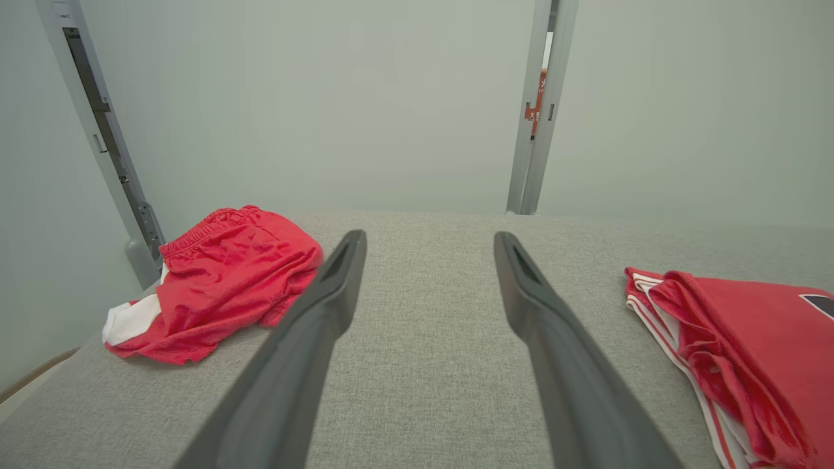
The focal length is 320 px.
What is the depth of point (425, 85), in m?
0.682
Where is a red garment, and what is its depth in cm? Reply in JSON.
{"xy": [754, 339], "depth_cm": 22.5}
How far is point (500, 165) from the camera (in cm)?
75.5
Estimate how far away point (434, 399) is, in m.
0.222
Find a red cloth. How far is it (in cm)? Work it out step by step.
Pixel: (244, 259)
Opposite edges: (158, 360), (275, 214)
Size in pixels = √((275 - 158)² + (360 - 214)²) = 187 px
Actual size ≈ 19.2 cm
Depth = focal length · actual size / size in pixels = 320 · 19.2 / 187 = 32.9 cm
